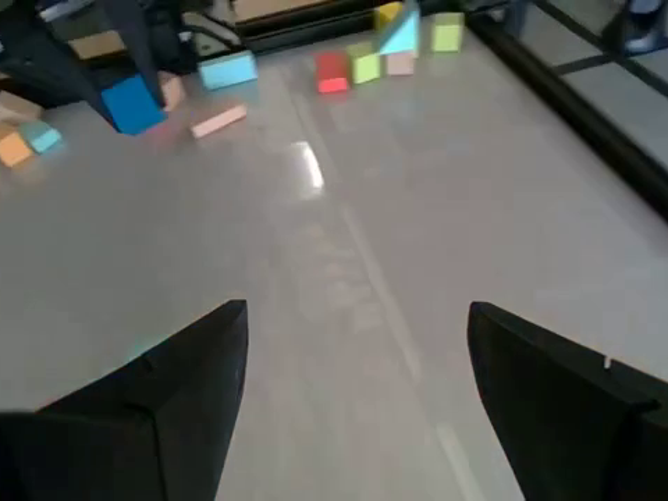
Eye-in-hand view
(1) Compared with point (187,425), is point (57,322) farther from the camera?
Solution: Yes
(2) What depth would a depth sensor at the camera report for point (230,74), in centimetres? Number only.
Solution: 52.1
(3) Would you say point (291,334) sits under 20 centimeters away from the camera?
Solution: No
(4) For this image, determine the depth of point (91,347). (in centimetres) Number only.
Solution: 33.1
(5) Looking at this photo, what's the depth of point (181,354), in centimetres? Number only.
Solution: 7.4
